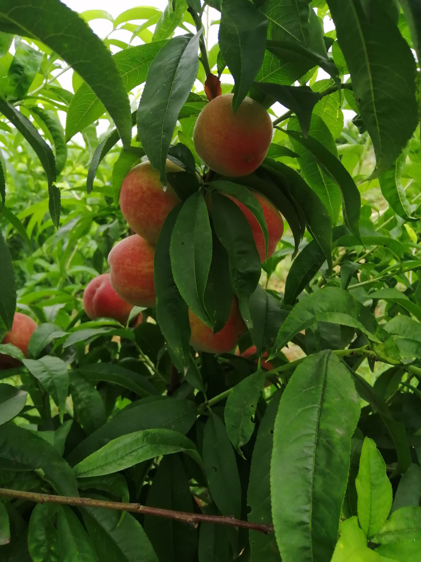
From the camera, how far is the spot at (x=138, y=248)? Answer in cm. roughly 61.2 centimetres
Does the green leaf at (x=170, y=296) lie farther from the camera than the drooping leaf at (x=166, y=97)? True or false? true
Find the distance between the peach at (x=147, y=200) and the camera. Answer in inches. roughly 21.7 inches
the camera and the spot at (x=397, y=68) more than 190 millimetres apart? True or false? true
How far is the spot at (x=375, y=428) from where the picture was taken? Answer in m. roughly 0.594 metres
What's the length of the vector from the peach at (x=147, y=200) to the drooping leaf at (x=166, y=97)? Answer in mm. roughly 130 millimetres
